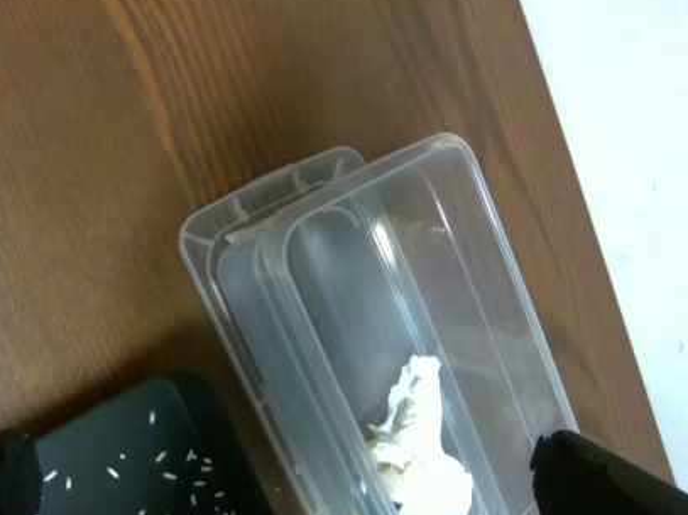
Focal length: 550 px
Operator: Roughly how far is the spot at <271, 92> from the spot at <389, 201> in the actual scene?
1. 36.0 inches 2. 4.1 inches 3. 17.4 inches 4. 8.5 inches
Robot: 2
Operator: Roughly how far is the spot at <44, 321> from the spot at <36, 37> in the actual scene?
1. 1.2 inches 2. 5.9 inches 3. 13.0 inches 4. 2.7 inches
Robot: 2
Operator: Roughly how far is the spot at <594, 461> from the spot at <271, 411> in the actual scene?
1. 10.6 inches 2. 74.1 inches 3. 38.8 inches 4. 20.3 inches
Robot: 1
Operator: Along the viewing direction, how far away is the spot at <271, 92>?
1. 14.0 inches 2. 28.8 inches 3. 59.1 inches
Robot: 1
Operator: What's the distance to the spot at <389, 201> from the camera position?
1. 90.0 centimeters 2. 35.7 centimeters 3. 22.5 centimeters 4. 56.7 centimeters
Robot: 2
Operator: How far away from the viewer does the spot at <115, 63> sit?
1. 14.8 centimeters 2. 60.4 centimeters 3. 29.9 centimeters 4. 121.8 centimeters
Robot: 3
